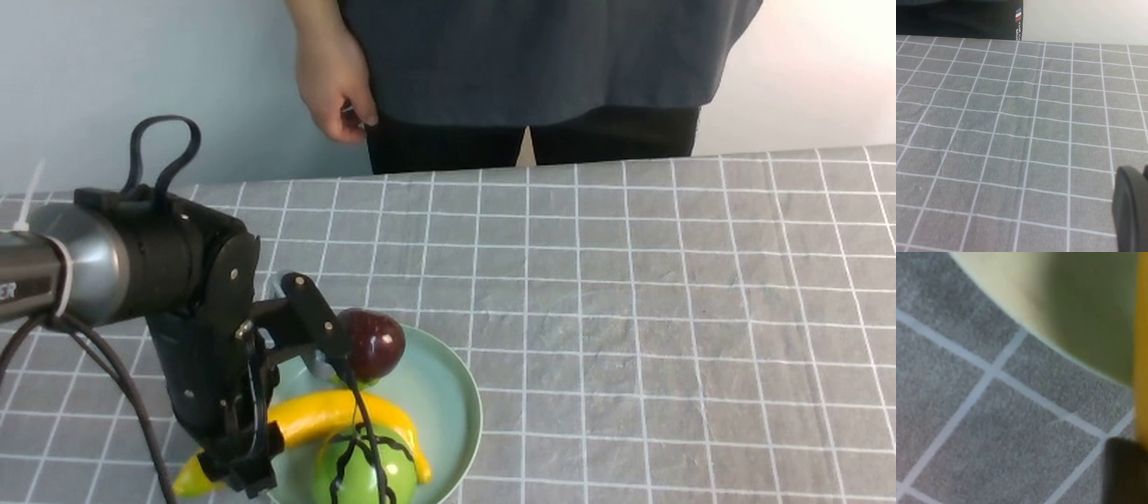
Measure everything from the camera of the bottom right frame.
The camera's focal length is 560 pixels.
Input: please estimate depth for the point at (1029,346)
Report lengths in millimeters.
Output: 148mm.
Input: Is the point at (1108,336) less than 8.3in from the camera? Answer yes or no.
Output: Yes.
